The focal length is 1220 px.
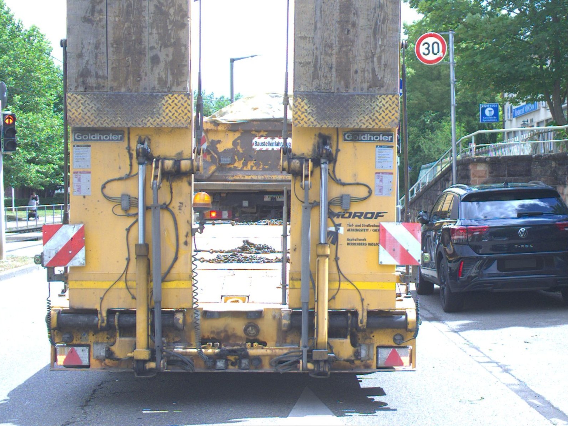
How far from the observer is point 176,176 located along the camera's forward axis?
8.20 meters

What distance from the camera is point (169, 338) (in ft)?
27.1

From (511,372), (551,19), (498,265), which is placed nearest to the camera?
(511,372)

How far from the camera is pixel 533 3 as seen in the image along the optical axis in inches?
950

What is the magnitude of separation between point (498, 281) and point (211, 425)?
7216 mm

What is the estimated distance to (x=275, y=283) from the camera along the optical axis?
9117mm

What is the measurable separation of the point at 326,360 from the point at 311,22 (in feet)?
7.33

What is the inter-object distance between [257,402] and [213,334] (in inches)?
25.6

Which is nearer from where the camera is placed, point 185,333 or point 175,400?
point 185,333

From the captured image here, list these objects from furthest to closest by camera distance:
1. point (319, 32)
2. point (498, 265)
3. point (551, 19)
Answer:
point (551, 19) → point (498, 265) → point (319, 32)

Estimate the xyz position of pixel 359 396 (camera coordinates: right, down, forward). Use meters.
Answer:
(0.55, 1.32, 8.86)

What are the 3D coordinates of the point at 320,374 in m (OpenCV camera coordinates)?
(0.25, 1.07, 8.13)

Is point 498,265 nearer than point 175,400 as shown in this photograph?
No

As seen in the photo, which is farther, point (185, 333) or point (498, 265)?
point (498, 265)

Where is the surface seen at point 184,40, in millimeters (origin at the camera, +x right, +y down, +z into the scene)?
(-661, -1136, 8073)

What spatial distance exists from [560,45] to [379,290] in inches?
661

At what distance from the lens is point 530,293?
47.6 ft

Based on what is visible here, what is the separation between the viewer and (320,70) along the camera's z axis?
319 inches

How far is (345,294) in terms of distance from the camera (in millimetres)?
8278

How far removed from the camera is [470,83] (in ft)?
85.7

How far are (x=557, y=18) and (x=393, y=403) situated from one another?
57.4 ft

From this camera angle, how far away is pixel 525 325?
1351 cm

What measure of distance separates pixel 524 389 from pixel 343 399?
1459 millimetres
